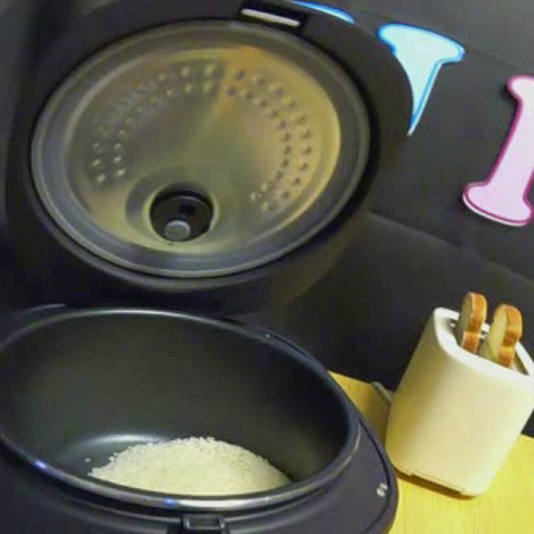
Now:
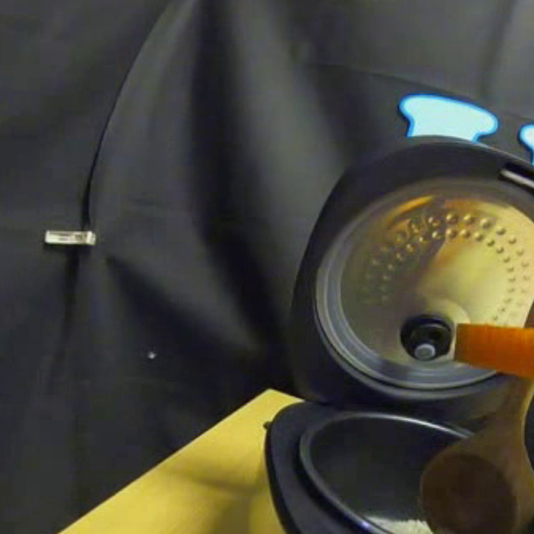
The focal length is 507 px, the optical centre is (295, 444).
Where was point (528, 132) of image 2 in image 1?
[388, 30]
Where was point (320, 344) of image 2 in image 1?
[45, 231]
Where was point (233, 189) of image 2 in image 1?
hidden
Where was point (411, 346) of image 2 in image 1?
[159, 224]
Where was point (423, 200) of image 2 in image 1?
[160, 53]
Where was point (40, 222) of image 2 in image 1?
out of view
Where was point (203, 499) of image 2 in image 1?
out of view
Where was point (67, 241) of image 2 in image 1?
out of view
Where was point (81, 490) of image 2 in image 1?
out of view
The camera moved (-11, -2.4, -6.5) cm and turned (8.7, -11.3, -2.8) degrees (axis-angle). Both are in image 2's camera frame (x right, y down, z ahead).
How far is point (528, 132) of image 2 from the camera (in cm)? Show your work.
Same point in image 1: (388, 30)
Lens distortion: too large to triangulate
Depth by eye: about 62.8 cm
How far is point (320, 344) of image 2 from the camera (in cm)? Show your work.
Same point in image 1: (45, 231)
Lens distortion: too large to triangulate
Depth by eye: about 37.7 cm
